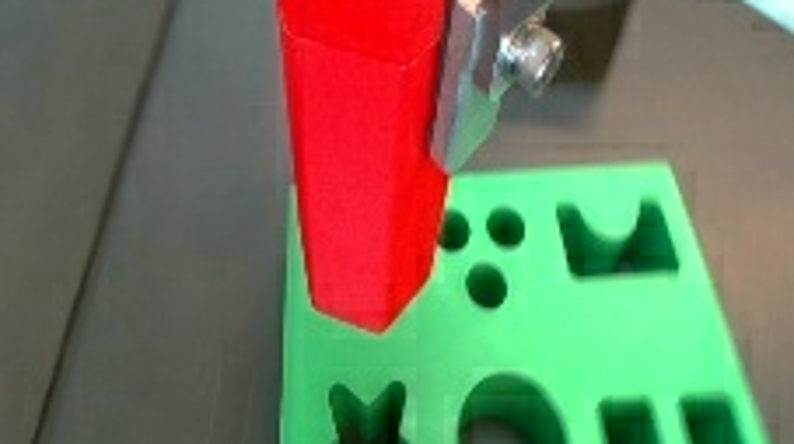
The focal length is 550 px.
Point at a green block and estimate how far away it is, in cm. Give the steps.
Location: (564, 421)
Edge pixels: (285, 391), (746, 391)
Span in the image = 746 − 285 = 461 px
Real span ≈ 22.4 cm
Depth = focal length × real span ÷ span in the image = 550 × 22.4 ÷ 461 = 26.7 cm
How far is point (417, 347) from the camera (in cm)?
27.9
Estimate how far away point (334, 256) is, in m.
0.16
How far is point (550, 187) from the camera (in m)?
0.32
